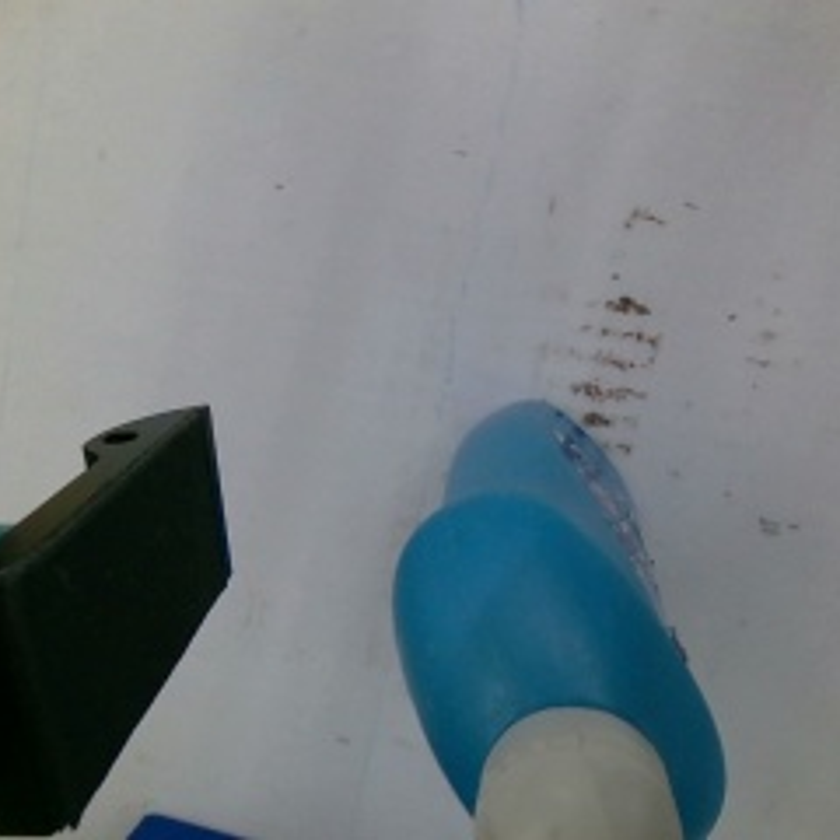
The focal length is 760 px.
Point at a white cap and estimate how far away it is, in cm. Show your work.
Pixel: (572, 785)
Opposite edges: (484, 773), (663, 773)
Size in the image = 663 - 484 = 179 px
Real size: about 2.8 cm
Distance from the camera = focal length * real size / size in the image = 760 * 2.8 / 179 = 11.9 cm
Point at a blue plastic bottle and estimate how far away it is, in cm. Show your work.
Pixel: (533, 635)
Opposite edges: (411, 695), (657, 602)
Size in the image = sqrt((657 - 411)^2 + (695 - 602)^2) = 263 px
Real size: about 5.1 cm
Distance from the camera = focal length * real size / size in the image = 760 * 5.1 / 263 = 14.7 cm
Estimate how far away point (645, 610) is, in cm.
14.6
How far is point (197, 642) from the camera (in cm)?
31.8
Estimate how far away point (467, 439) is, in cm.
27.2
